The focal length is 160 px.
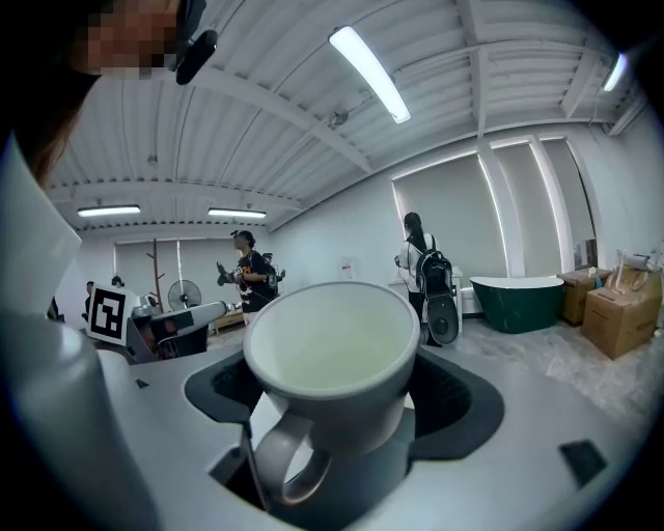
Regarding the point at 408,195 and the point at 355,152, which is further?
the point at 408,195

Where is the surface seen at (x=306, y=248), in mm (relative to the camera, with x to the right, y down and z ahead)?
(-802, -537, 4422)

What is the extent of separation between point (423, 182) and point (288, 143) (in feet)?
7.948

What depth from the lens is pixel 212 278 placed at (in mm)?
4177

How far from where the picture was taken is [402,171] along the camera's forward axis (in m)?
2.662

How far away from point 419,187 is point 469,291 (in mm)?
2063

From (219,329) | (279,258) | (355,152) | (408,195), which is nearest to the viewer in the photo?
(355,152)

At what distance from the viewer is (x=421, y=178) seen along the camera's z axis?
8.208 ft

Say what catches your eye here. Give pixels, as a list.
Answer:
- mug [332,358]

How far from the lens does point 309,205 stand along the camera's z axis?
153.88 inches

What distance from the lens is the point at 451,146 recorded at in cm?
200.4

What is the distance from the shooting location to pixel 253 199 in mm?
3076

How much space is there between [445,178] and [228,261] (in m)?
6.082

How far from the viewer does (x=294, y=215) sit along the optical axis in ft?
14.510

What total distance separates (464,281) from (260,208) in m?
5.042

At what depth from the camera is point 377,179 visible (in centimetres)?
299.1

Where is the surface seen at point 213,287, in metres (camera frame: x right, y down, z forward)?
(-3.771, 0.640, 4.157)

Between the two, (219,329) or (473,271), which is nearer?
(473,271)
